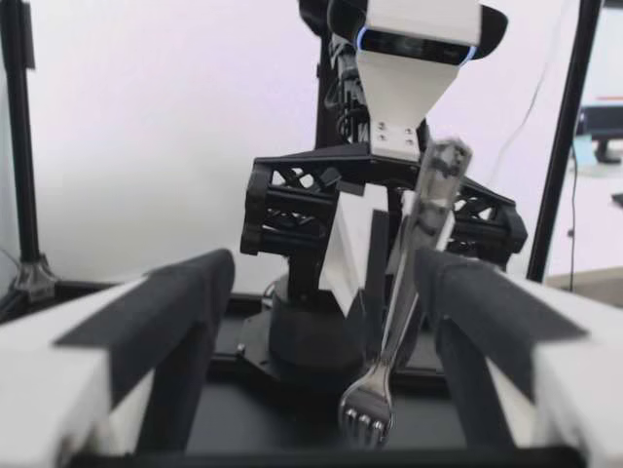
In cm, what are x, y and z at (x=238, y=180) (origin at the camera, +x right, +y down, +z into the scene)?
(-14.2, -7.8, 96.2)

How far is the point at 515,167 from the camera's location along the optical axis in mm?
919

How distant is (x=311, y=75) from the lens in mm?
888

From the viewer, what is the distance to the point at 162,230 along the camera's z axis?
96.9cm

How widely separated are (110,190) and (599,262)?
2.846 feet

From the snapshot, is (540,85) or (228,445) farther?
(540,85)

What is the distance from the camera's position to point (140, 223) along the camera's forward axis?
0.96 metres

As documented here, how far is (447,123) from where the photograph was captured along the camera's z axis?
0.90 metres

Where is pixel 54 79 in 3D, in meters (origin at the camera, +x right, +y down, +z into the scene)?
(-0.377, -0.207, 0.847)

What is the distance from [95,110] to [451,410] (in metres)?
0.62

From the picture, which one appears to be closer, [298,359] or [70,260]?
[298,359]

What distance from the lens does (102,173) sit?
0.91 m

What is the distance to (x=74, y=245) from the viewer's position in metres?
0.94

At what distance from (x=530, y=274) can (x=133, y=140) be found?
2.007 ft

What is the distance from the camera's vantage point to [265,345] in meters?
0.78

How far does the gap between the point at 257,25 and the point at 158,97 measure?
174mm

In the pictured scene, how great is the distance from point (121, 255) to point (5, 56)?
325 mm

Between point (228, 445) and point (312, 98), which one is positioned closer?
point (228, 445)

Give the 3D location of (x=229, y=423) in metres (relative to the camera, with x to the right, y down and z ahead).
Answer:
(-0.109, 0.207, 0.669)

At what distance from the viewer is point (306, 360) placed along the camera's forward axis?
0.74 metres

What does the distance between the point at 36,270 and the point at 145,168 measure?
0.696ft
